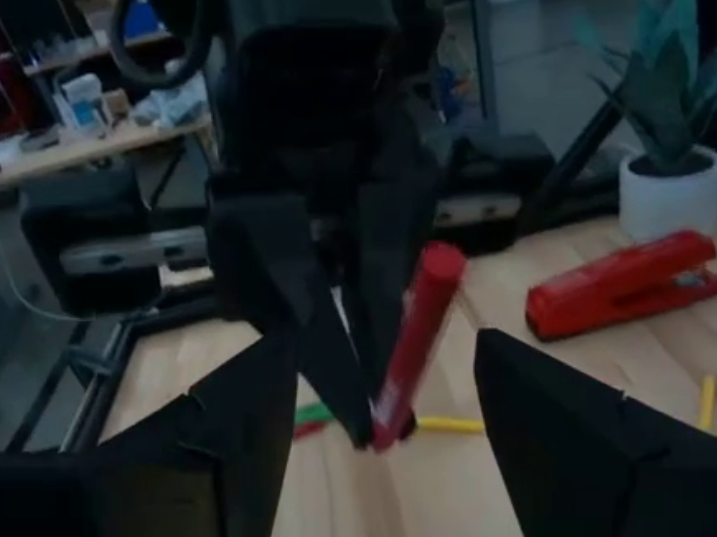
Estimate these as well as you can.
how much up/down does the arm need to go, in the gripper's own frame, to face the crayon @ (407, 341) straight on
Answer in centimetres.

up: 0.5 cm

